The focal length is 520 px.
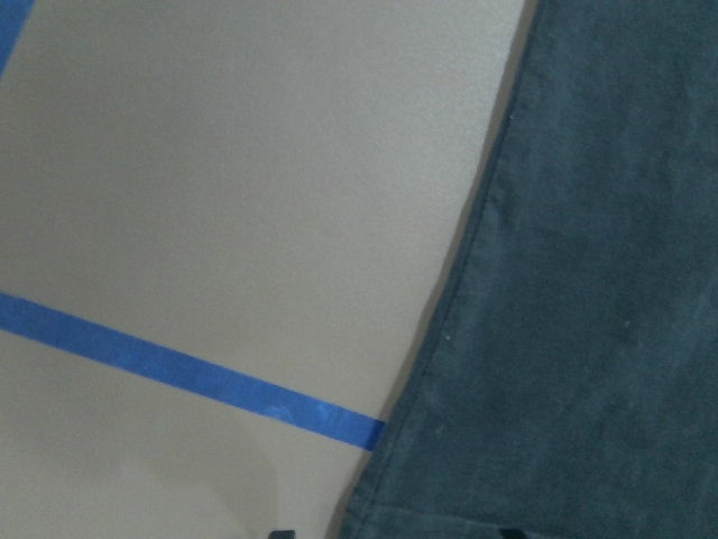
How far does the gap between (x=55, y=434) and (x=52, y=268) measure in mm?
47

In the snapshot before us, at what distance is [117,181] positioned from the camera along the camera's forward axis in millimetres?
150

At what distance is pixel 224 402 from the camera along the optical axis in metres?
0.16

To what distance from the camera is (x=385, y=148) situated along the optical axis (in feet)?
0.54

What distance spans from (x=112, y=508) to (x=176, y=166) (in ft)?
0.33

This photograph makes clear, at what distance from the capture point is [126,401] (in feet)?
0.50

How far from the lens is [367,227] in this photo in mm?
165

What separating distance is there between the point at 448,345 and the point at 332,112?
83mm

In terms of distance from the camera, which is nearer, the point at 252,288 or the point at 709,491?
the point at 252,288

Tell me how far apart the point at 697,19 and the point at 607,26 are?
0.123 feet

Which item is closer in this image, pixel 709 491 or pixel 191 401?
pixel 191 401

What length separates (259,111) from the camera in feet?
0.52

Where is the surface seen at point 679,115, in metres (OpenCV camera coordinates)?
(0.114, -0.056, 0.186)

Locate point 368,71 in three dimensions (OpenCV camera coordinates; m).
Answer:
(0.003, -0.063, 0.164)

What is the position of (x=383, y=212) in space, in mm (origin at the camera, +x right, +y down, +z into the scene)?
(7, -19, 166)

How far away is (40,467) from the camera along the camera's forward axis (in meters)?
0.15

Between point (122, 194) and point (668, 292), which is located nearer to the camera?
point (122, 194)

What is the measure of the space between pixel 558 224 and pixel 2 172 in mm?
170

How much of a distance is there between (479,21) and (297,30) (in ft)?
0.20

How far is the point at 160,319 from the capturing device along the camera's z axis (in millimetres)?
153

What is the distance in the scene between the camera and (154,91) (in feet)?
0.50
